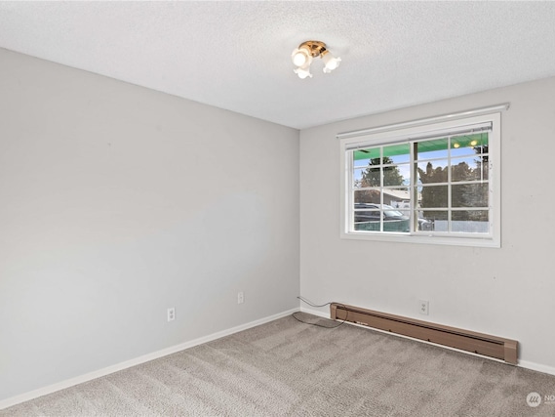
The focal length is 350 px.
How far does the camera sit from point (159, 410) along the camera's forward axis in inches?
90.2

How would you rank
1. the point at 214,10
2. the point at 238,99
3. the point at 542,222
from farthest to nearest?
the point at 238,99 > the point at 542,222 > the point at 214,10

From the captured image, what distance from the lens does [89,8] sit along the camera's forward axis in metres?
1.88

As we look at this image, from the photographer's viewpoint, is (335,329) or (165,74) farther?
(335,329)

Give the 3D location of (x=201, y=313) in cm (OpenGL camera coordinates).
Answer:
(-76, -105, -348)

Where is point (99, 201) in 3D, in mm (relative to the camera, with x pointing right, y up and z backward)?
(-1423, 55, -2798)

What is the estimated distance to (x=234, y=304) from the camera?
3.77 m

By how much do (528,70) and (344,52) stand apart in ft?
4.87

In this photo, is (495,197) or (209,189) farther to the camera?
(209,189)

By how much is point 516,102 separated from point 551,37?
0.87 metres

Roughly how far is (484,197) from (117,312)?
3.39 m

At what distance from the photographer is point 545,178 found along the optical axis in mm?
2740

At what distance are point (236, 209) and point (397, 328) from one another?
2.11 meters

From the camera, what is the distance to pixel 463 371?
2.75 metres

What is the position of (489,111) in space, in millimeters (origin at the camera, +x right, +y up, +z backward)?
(1869, 852, -2994)

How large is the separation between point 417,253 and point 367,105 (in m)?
1.60

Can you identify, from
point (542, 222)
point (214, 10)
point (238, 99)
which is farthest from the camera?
point (238, 99)

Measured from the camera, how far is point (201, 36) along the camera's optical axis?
2160 millimetres

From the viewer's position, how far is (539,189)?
277 cm

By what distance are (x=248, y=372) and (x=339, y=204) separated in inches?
85.1

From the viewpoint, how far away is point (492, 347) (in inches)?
116

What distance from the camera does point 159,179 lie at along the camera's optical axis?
10.4 feet

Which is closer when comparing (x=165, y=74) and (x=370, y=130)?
(x=165, y=74)
